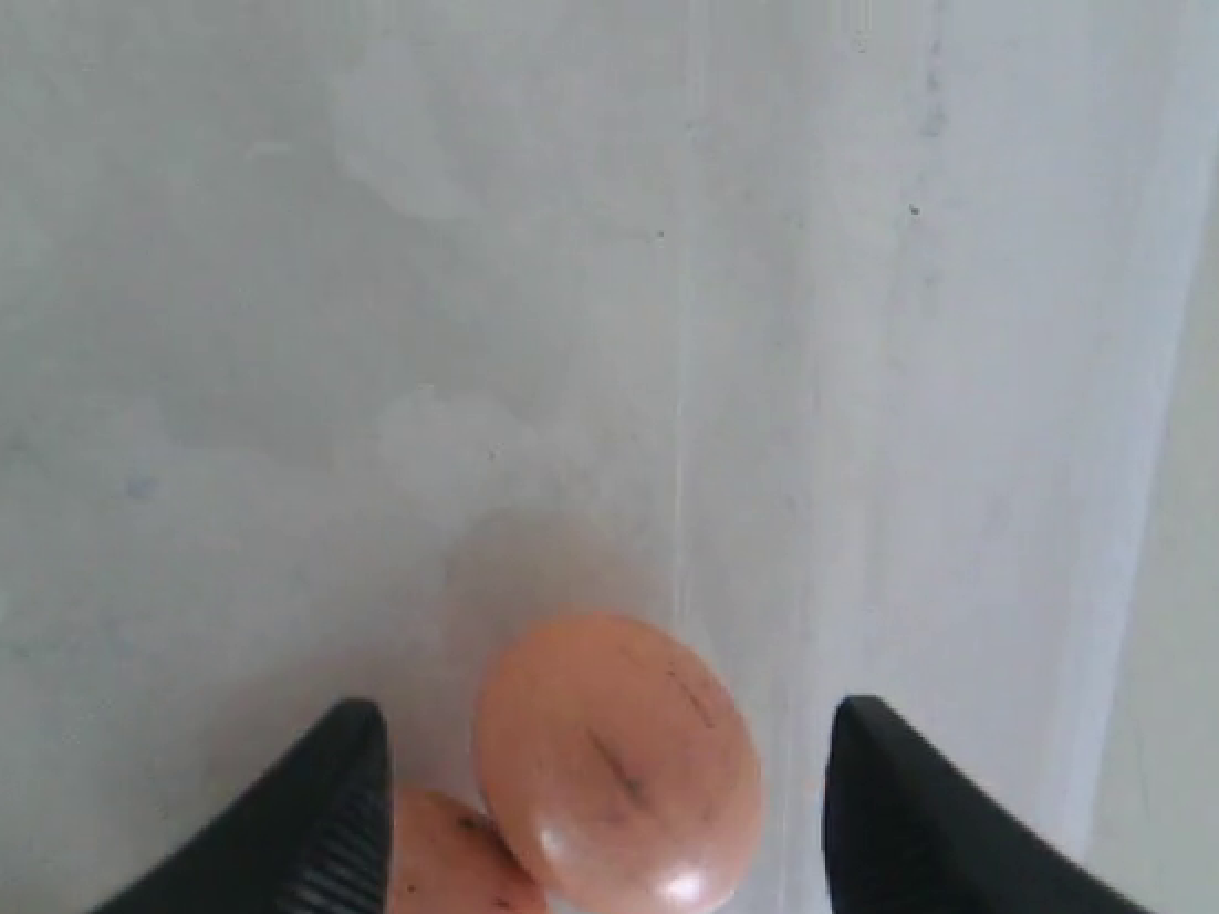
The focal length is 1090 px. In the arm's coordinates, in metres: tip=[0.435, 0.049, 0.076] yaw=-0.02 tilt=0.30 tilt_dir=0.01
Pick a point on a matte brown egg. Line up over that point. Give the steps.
Matte brown egg: pixel (618, 769)
Spot straight below the gripper: (482, 517)
Error right in the picture ~ 0.013 m
Error up in the picture ~ -0.026 m
Picture right, in the arm's axes = (cos(yaw), sin(yaw)) = (cos(-0.02), sin(-0.02)) = (1.000, -0.020)
Picture up, in the arm's axes = (-sin(yaw), cos(yaw)) = (0.020, 1.000)
Move = error right * picture right + error up * picture up = 0.013 * (1.000, -0.020) + (-0.026) * (0.020, 1.000) = (0.012, -0.026) m
Target = tip + move = (0.435, 0.049) + (0.012, -0.026) = (0.447, 0.023) m
Length of the move = sqrt(0.012**2 + (-0.026)**2) = 0.029 m
Already lined up (within 0.02 m)? 0.029 >= 0.02, so no
